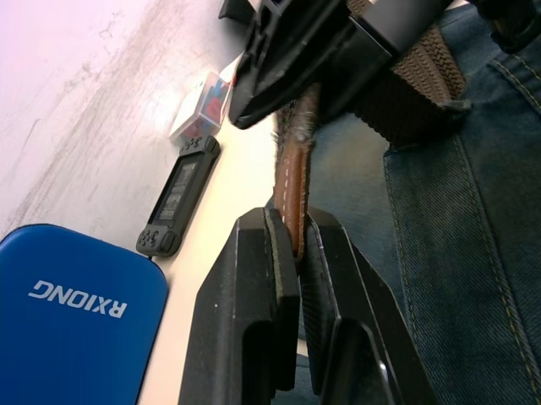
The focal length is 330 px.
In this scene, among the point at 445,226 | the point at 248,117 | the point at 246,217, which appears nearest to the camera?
the point at 246,217

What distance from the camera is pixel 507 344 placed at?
0.120 meters

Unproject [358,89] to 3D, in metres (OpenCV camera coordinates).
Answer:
(0.027, -0.034, 0.101)

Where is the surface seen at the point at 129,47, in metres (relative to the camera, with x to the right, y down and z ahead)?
(-0.275, -0.305, 0.651)

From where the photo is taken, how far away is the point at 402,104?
0.535 ft

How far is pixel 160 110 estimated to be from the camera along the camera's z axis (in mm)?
678

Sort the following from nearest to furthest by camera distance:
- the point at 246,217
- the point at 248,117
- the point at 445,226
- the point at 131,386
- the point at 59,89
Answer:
the point at 246,217 < the point at 248,117 < the point at 445,226 < the point at 131,386 < the point at 59,89

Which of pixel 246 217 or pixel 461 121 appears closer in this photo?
pixel 246 217

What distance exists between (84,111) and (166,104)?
16.4 cm

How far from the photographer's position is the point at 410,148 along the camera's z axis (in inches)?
7.39

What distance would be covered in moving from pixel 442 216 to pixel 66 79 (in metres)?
0.628

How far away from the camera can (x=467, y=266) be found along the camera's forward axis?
14.4cm

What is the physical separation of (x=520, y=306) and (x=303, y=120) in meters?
0.108

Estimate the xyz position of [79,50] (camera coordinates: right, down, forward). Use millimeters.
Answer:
(-336, -270, 584)

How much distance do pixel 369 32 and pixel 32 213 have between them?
0.584m

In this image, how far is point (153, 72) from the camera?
2.229 ft

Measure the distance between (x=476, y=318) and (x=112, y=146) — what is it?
2.027ft

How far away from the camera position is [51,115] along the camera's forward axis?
542mm

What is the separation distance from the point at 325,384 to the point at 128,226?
2.003ft

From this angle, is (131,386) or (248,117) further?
(131,386)

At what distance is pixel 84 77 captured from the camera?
0.585 m

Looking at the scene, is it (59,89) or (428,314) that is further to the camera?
(59,89)

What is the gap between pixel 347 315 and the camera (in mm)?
58
